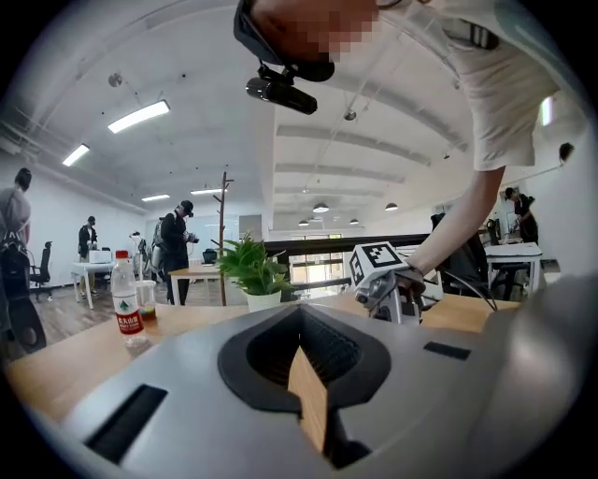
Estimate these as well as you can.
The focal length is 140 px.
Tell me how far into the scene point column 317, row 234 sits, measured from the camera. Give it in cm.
Looks like 812 cm.

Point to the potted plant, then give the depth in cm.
column 254, row 276, 36 cm

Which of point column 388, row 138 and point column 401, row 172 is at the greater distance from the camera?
Point column 401, row 172, I'd say.

